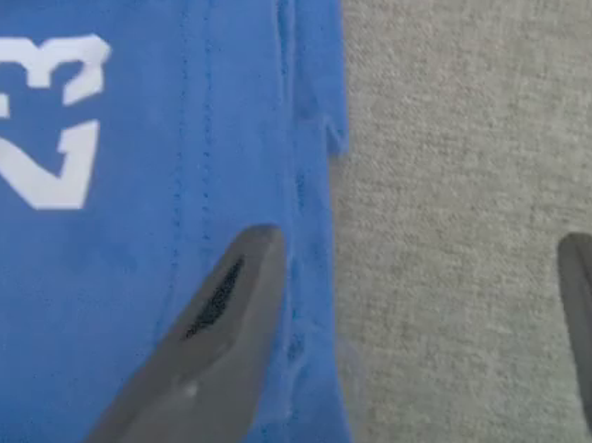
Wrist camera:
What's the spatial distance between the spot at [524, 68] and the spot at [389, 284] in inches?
2.1 inches
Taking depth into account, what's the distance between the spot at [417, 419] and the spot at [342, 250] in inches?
1.4 inches
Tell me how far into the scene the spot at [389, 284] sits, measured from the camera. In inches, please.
5.2 inches
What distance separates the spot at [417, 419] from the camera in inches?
5.0 inches
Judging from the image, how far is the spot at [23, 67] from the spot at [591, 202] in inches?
4.5 inches
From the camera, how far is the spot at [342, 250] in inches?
5.4 inches
